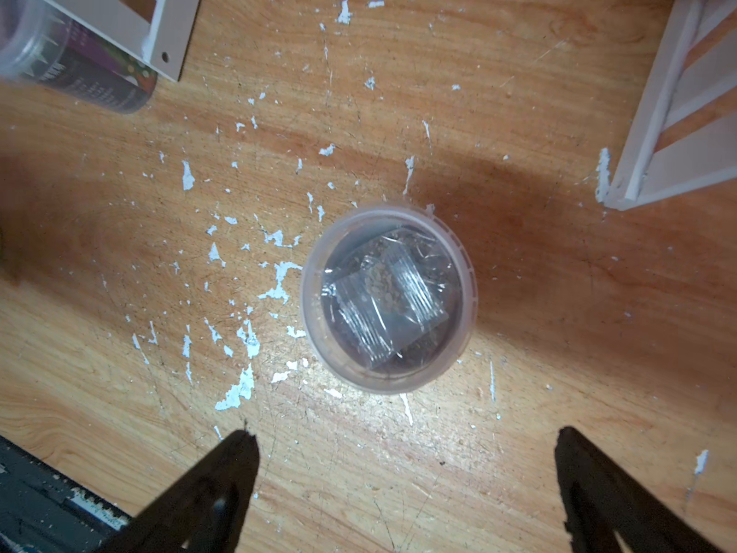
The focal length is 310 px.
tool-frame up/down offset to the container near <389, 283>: 3.0 cm up
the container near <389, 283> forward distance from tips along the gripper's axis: 4.3 cm
